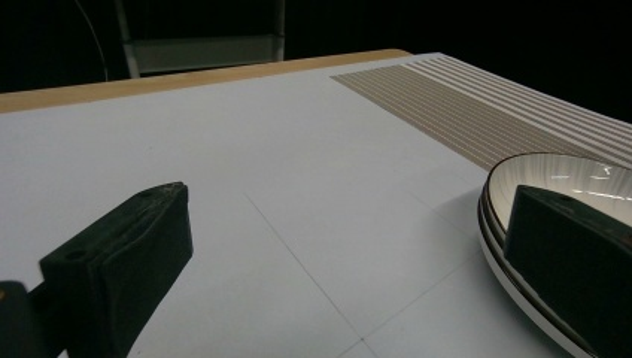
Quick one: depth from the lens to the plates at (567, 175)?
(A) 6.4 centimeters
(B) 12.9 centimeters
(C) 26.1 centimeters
(C)
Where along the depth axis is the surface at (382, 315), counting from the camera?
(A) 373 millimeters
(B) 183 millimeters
(B)
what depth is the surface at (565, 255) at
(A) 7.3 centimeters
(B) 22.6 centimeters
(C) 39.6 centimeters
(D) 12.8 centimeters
(A)
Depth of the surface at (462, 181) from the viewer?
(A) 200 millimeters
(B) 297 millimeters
(B)
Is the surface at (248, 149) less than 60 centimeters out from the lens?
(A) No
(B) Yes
(B)
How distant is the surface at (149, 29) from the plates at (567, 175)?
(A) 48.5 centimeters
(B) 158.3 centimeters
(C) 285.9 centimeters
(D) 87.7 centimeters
(B)
